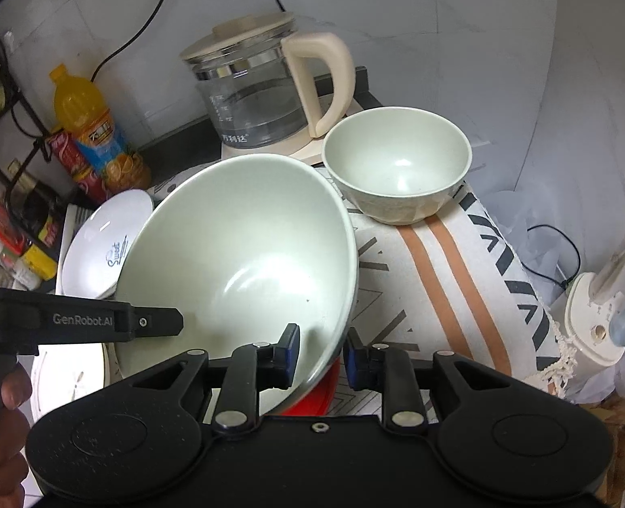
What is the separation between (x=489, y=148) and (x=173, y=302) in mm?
861

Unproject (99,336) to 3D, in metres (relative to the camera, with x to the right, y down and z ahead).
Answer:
(-0.085, 0.032, 0.095)

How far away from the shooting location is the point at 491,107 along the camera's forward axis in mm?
596

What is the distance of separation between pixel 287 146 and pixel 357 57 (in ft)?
0.864

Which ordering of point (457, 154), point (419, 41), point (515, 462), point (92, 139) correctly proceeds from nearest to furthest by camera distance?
point (515, 462) → point (457, 154) → point (92, 139) → point (419, 41)

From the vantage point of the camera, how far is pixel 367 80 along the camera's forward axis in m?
0.485

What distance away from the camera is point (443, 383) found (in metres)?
0.072

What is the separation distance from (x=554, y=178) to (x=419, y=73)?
557 millimetres

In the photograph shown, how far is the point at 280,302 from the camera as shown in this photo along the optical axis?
0.182 meters

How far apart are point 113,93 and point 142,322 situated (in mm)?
474

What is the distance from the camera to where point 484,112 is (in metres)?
0.604

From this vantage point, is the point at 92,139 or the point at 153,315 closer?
the point at 153,315

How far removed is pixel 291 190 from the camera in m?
0.155

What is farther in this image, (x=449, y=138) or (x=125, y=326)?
(x=449, y=138)

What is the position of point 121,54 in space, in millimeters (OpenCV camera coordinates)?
(-312, -325, 333)

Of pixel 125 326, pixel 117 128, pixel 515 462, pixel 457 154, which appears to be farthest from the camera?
pixel 117 128

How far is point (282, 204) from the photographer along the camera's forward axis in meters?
0.167

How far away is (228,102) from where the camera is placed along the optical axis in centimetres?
30.6

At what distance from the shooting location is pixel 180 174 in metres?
0.449

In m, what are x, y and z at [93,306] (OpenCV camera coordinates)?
(-0.085, 0.020, 0.093)

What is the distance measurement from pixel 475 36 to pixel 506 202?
1.778ft

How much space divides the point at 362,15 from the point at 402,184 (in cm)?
33.0
